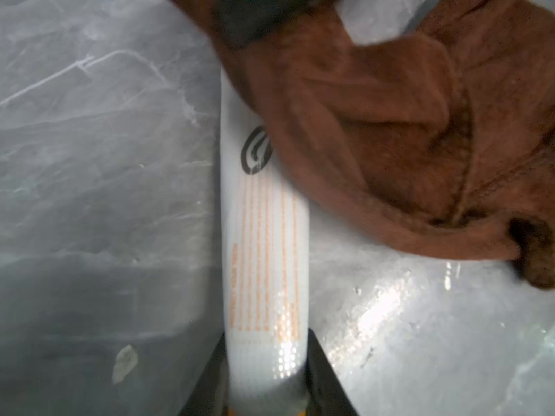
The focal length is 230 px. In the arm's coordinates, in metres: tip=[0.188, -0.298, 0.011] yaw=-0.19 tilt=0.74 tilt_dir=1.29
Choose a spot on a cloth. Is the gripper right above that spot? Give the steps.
Cloth: pixel (400, 125)
Where the gripper would land: (274, 340)
Offset right in the picture: about 0.054 m
Offset up in the picture: about 0.082 m
Picture right, in the arm's axes = (cos(yaw), sin(yaw)) = (cos(-0.19), sin(-0.19)) = (0.982, -0.189)
Picture up, in the arm's axes = (-sin(yaw), cos(yaw)) = (0.189, 0.982)
Move = offset right * picture right + offset up * picture up = 0.054 * (0.982, -0.189) + 0.082 * (0.189, 0.982) = (0.069, 0.070) m
Goal = tip + move = (0.188, -0.298) + (0.069, 0.070) = (0.257, -0.228) m
Distance to move = sqrt(0.069^2 + 0.070^2) = 0.098 m
Lined up (within 0.02 m)? 0.098 >= 0.02, so no
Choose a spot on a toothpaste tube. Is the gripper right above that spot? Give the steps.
Toothpaste tube: pixel (263, 234)
Where the gripper would land: (274, 340)
Offset right in the picture: about -0.005 m
Offset up in the picture: about 0.037 m
Picture right, in the arm's axes = (cos(yaw), sin(yaw)) = (cos(-0.19), sin(-0.19)) = (0.982, -0.189)
Picture up, in the arm's axes = (-sin(yaw), cos(yaw)) = (0.189, 0.982)
Move = offset right * picture right + offset up * picture up = -0.005 * (0.982, -0.189) + 0.037 * (0.189, 0.982) = (0.002, 0.037) m
Goal = tip + move = (0.188, -0.298) + (0.002, 0.037) = (0.190, -0.261) m
Distance to move = sqrt(0.002^2 + 0.037^2) = 0.037 m
Lined up (within 0.02 m)? 0.037 >= 0.02, so no
